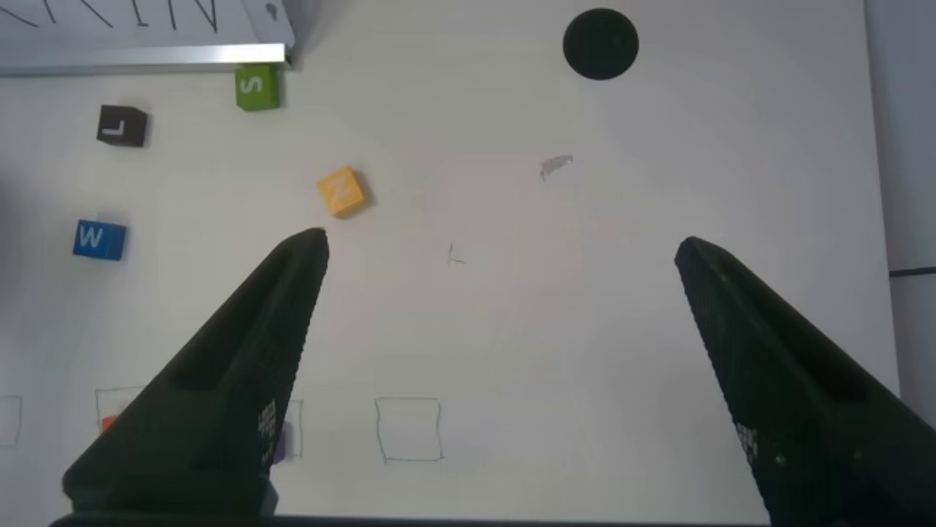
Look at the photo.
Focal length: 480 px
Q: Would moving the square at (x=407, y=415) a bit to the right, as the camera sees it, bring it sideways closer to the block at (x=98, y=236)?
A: No
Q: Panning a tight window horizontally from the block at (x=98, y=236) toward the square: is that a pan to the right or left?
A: Right
